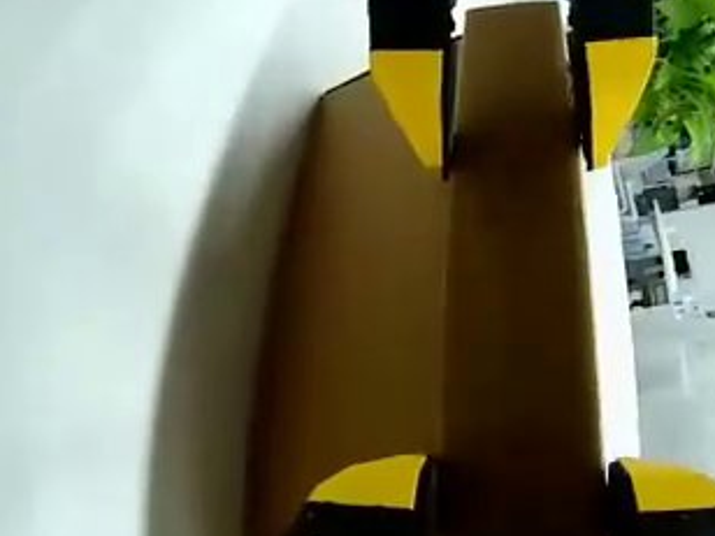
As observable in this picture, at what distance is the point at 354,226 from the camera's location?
0.196 metres

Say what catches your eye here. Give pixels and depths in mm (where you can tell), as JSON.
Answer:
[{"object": "green plant", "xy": [702, 70], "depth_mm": 514}, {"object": "lid", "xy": [530, 302], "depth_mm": 120}, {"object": "white table", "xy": [3, 254]}]

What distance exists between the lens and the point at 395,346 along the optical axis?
0.158 m

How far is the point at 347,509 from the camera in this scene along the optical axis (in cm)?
8.8

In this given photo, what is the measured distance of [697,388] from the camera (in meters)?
0.927

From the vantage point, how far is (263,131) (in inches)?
8.72

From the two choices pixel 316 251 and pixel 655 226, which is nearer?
pixel 316 251

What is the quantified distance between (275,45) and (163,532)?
0.729ft

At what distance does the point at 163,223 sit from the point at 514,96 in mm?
137

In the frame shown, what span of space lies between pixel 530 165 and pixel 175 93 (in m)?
0.143

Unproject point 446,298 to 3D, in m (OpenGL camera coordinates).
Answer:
(0.024, -0.008, -0.131)

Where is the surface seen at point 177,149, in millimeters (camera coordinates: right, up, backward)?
(-75, 45, -183)

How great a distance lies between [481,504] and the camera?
102 millimetres

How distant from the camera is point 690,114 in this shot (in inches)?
21.74

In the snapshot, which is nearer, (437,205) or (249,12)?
(437,205)

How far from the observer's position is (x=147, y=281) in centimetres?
16.7

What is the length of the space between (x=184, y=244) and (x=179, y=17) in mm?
98

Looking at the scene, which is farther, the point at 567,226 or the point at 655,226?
the point at 655,226
